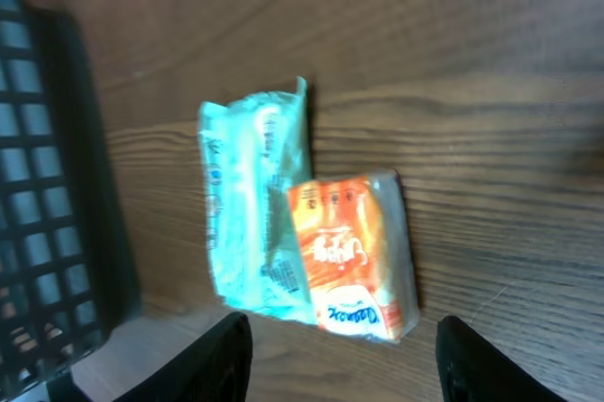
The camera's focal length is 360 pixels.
**How far are the gripper fingertips from the orange packet at pixel (348, 211)? Answer in a sentence.**
The gap between the jaw tips and the orange packet at pixel (348, 211) is about 70 millimeters.

**What's the horizontal offset of the teal packet at pixel (252, 130) from the tool tip in this view? Answer in a sentence.**
Seen from the wrist camera, the teal packet at pixel (252, 130) is offset from the fingertips by 51 millimeters left.

**Depth reading at the teal packet at pixel (252, 130)? Answer in a sentence.**
The photo places the teal packet at pixel (252, 130) at a depth of 191 millimeters.

